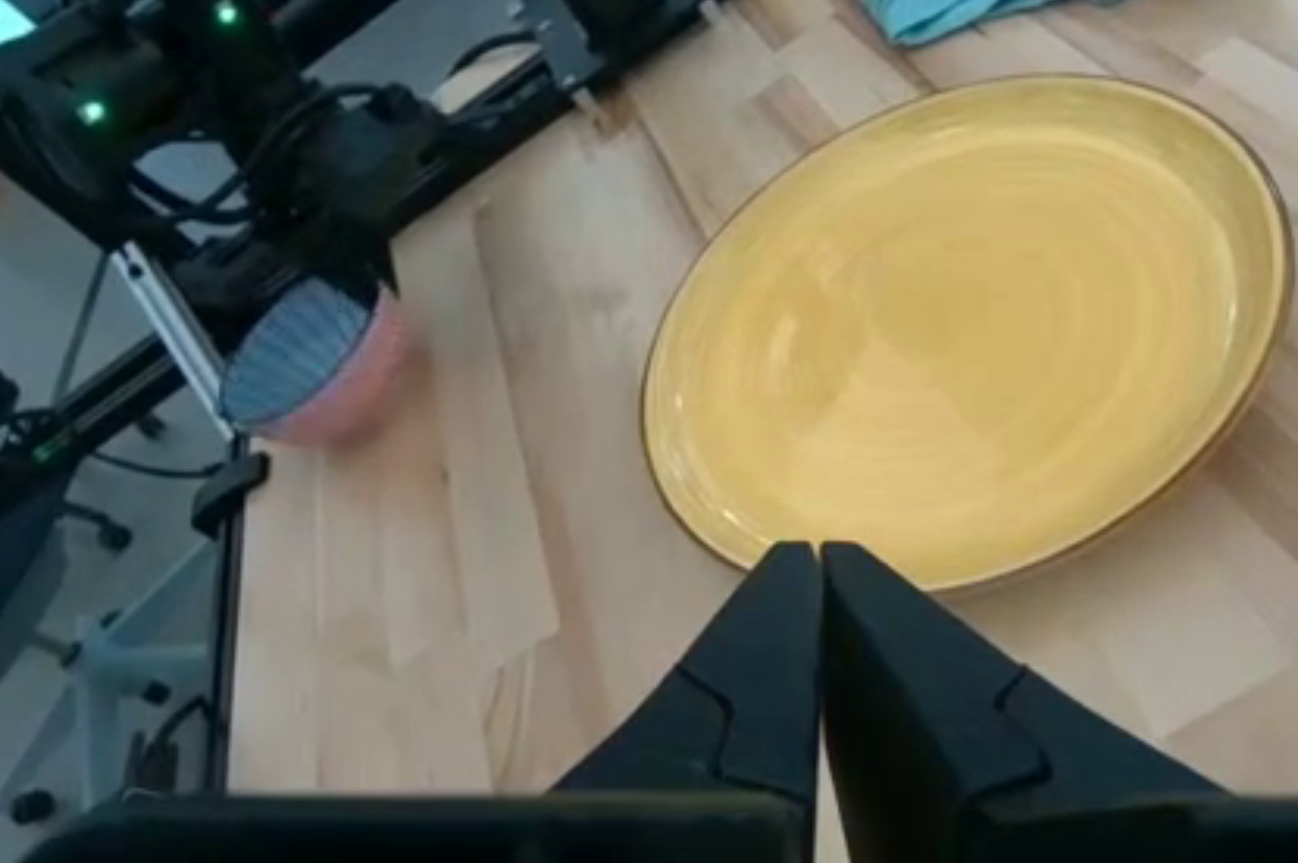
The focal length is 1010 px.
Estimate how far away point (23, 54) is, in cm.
44.9
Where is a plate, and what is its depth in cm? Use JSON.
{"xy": [971, 323], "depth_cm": 42.0}
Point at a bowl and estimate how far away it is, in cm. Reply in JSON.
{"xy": [317, 351], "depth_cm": 59.2}
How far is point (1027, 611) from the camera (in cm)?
34.3
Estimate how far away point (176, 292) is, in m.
0.692
